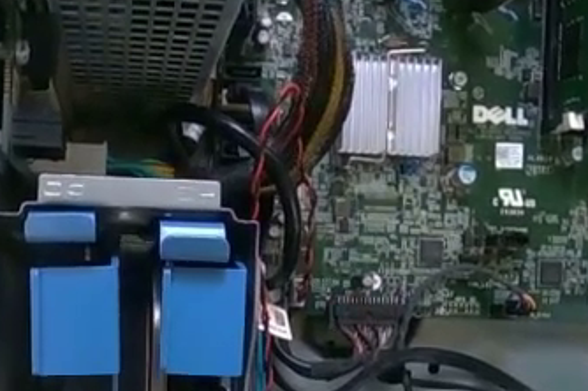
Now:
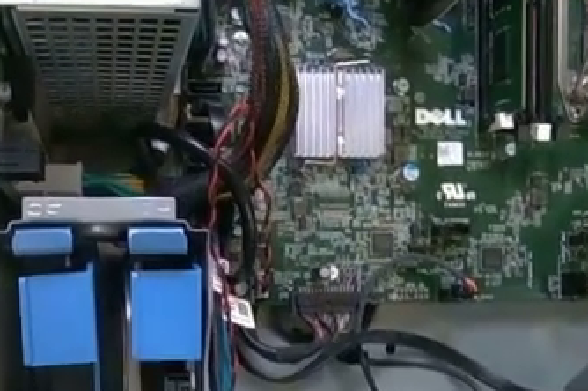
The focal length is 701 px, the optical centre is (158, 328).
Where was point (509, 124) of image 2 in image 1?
[579, 125]
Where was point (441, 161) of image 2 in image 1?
[499, 163]
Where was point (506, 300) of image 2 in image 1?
[564, 320]
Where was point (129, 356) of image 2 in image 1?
[154, 368]
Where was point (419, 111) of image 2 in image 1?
[477, 108]
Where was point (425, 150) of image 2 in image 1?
[482, 151]
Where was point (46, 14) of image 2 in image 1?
out of view
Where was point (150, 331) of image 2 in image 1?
[182, 340]
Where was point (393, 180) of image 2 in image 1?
[446, 182]
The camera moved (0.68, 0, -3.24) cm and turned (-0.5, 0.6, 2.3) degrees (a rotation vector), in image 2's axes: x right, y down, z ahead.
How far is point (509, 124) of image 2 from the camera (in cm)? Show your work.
Same point in image 1: (579, 125)
Lens distortion: small
Without the rotation = (579, 125) rotated by (0.5, -0.6, -2.3) degrees = (562, 103)
Shift in x = 562 - 509 = 53 px
Pixels from centre = 562 - 158 = 404 px
Depth = (focal length * move right - pixels from centre * move ahead) / shift = (701 * 0.68 - 404 * (-3.24)) / 53 = (476.68 - (-1308.96)) / 53 = 1785.64 / 53 = 33.7 cm
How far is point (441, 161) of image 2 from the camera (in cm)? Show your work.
Same point in image 1: (499, 163)
Lens distortion: small
Without the rotation = (499, 163) rotated by (0.5, -0.6, -2.3) degrees = (484, 144)
Shift in x = 484 - 441 = 43 px
Pixels from centre = 484 - 158 = 326 px
Depth = (focal length * move right - pixels from centre * move ahead) / shift = (701 * 0.68 - 326 * (-3.24)) / 43 = (476.68 - (-1056.24)) / 43 = 1532.92 / 43 = 35.6 cm
